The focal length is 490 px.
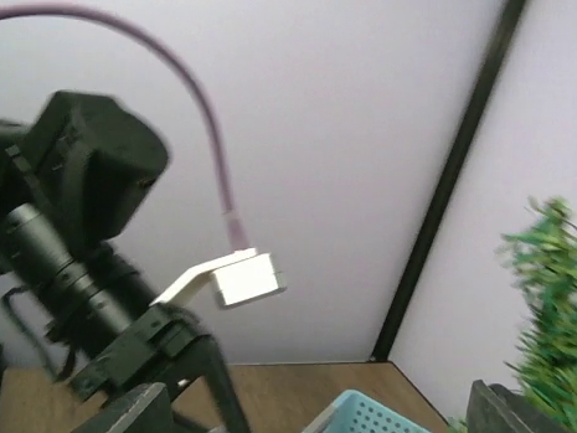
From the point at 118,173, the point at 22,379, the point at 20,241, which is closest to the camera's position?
the point at 118,173

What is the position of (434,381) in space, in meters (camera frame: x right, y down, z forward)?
(0.290, 0.327, 0.929)

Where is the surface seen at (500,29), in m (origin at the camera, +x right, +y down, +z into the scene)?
(0.388, -0.342, 0.877)

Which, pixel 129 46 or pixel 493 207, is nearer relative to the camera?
pixel 129 46

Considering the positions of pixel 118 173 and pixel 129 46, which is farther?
pixel 129 46

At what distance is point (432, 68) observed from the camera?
34.07 inches

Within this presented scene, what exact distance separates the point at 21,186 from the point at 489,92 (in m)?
0.844

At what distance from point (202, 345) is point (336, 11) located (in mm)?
628

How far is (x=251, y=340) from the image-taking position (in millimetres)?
935

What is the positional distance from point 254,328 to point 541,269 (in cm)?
78.7

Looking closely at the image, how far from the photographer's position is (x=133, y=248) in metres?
0.769

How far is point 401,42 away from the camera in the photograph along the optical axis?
819 millimetres

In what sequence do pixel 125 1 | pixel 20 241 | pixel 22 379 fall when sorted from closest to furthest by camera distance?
pixel 20 241, pixel 125 1, pixel 22 379

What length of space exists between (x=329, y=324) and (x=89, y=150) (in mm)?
811

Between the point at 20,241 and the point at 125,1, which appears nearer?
the point at 20,241

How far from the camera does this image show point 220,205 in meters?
0.800

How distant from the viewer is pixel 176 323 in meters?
0.267

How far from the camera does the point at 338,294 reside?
0.978 meters

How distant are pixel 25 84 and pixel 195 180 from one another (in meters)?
0.256

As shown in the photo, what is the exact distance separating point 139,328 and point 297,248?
0.645 meters

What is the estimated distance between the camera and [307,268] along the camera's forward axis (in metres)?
0.922

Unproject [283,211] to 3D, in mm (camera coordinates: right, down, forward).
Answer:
(-8, -8, 853)

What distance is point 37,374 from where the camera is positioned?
2.307 ft
